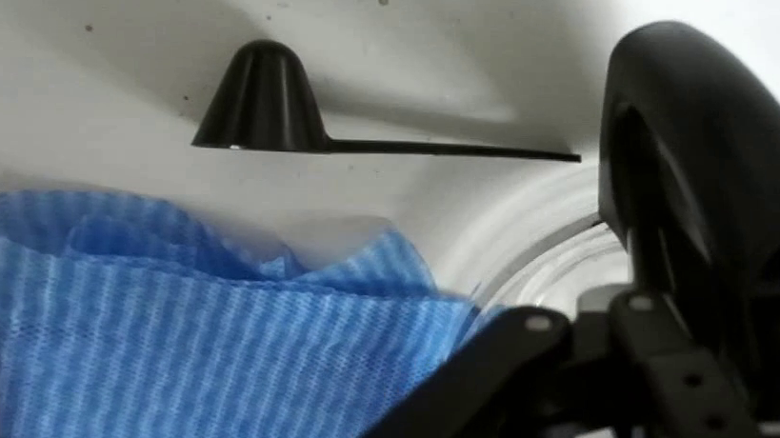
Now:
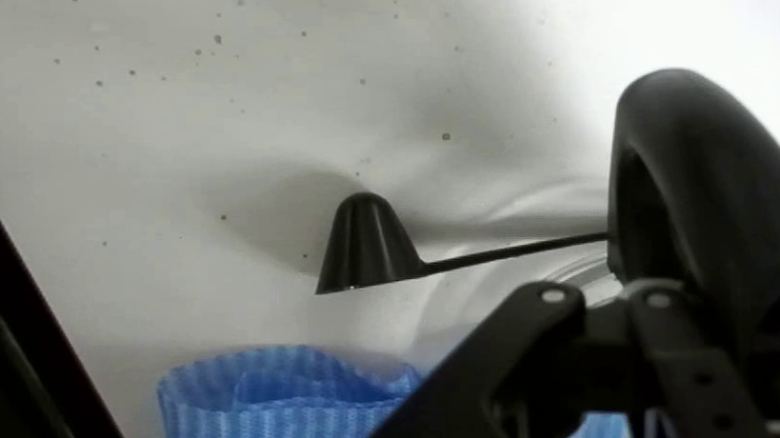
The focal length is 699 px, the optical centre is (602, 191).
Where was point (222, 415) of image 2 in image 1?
[52, 259]
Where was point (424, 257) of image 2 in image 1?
[330, 132]
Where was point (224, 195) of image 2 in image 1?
[95, 2]
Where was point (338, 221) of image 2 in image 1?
[234, 67]
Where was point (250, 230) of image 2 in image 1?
[122, 53]
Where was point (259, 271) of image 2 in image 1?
[125, 104]
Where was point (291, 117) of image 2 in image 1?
out of view
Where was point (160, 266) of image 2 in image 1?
out of view
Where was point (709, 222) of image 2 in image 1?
moved
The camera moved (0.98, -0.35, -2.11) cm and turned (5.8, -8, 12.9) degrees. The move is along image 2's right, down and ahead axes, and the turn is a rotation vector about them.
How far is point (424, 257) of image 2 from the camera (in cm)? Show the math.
Same point in image 1: (330, 132)
Lens distortion: small
With the camera's turn undone = (330, 132) rotated by (-5.8, 8, -12.9) degrees = (438, 252)
Disparity in x = 438 − 424 = 14 px
Pixels from centre = 438 − 602 = -164 px
Depth = (focal length × move right − pixels from centre × move ahead) / disparity = (699 × 0.98 − (-164) × (-2.11)) / 14 = (685.02 − 346.04) / 14 = 338.98 / 14 = 24.2 cm
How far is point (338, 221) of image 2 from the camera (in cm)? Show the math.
Same point in image 1: (234, 67)
Lens distortion: small
With the camera's turn undone = (234, 67) rotated by (-5.8, 8, -12.9) degrees = (343, 212)
Disparity in y = 212 − 221 = -9 px, too small to triangulate
Depth ≈ 22.5 cm
